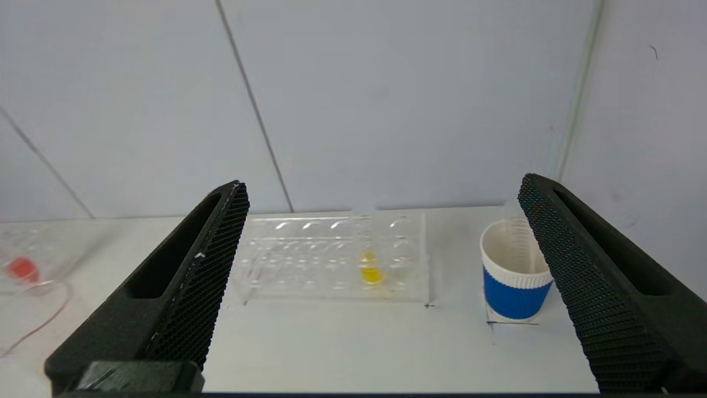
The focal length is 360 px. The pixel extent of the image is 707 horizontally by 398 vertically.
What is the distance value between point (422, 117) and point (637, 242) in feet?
0.87

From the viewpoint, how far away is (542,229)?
111mm

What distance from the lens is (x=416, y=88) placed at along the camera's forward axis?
443 millimetres

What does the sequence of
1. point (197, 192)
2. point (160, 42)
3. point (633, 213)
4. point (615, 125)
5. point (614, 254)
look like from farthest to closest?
1. point (197, 192)
2. point (160, 42)
3. point (615, 125)
4. point (633, 213)
5. point (614, 254)

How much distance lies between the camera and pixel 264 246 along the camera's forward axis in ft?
1.76

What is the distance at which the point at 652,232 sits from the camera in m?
0.31

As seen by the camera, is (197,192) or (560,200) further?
(197,192)

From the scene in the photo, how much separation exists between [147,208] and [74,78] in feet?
0.77

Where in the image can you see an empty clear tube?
[516, 243]

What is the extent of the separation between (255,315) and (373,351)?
6.16 inches

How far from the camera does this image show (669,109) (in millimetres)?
287

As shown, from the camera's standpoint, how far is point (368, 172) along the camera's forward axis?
53.1cm

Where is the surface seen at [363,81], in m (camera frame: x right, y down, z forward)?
(0.009, -0.151, 0.444)

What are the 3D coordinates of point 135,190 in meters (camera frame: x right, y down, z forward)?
(-0.379, -0.022, 0.613)

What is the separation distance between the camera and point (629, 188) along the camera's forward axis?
344mm

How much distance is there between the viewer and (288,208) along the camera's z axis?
59.5 cm

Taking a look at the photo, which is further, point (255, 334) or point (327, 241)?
point (327, 241)

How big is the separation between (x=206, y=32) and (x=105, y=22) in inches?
4.98
